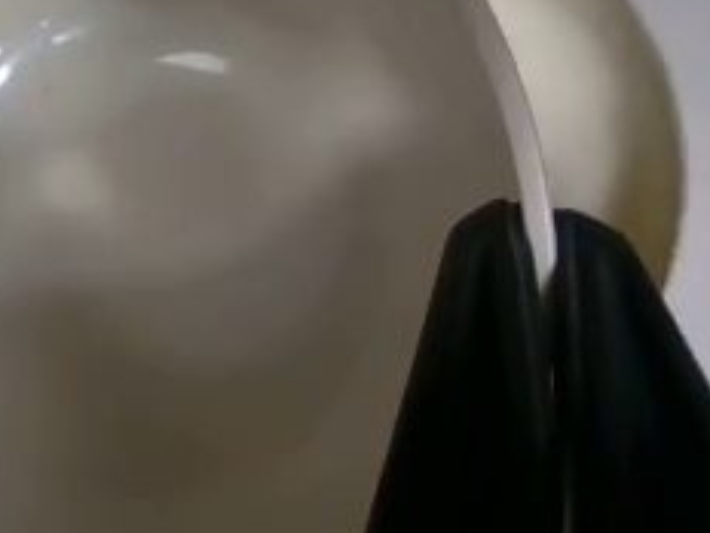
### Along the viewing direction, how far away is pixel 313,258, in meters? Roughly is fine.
approximately 0.19 m

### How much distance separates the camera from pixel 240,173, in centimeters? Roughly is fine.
approximately 19 cm

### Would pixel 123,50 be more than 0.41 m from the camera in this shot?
nope

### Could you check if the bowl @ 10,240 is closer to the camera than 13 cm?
nope

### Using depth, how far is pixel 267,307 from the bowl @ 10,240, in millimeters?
approximately 51 mm

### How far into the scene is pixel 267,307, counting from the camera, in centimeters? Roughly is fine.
approximately 19 cm

